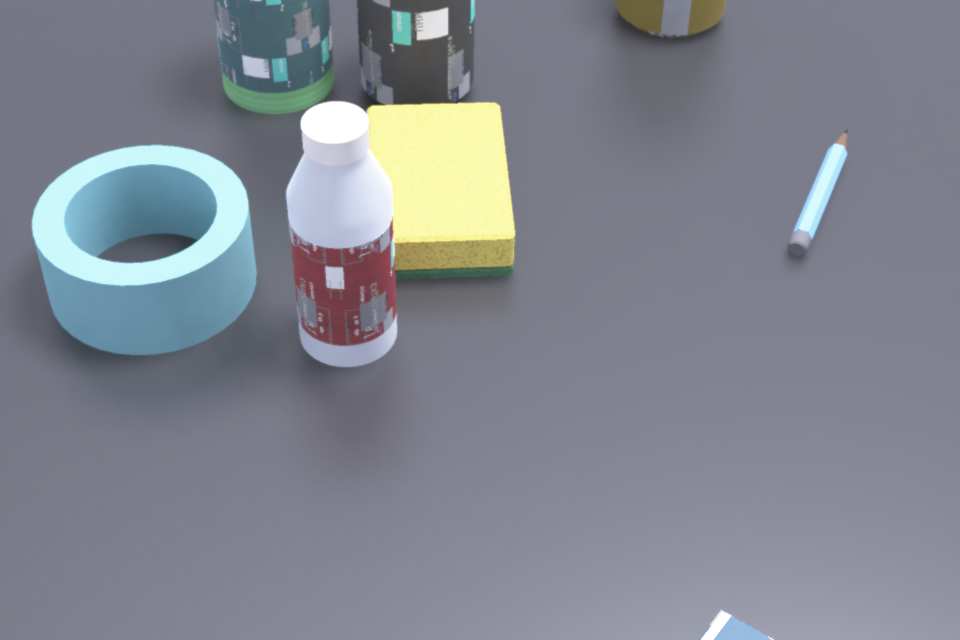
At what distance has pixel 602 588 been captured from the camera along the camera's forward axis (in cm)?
68.6

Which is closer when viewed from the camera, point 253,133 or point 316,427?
point 316,427

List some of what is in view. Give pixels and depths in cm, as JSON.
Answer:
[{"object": "sponge", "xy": [446, 188], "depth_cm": 83.2}]

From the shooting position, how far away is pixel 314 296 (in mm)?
749

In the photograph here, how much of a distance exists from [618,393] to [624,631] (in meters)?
0.138

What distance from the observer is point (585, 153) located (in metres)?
0.901

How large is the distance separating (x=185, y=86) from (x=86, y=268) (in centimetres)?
21.8

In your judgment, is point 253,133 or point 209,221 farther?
point 253,133

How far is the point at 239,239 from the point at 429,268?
102 mm

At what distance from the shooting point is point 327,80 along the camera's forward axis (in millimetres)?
932

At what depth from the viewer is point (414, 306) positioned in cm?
81.0

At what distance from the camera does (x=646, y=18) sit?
973mm

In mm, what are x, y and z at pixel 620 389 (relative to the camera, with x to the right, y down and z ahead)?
(69, 34, 770)

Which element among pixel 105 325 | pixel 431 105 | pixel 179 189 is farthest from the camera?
pixel 431 105

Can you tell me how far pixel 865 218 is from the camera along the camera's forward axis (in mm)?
864

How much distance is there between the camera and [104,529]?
705 mm

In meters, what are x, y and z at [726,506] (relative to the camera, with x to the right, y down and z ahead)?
(0.113, 0.085, 0.719)

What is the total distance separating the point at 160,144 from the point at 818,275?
1.239 feet
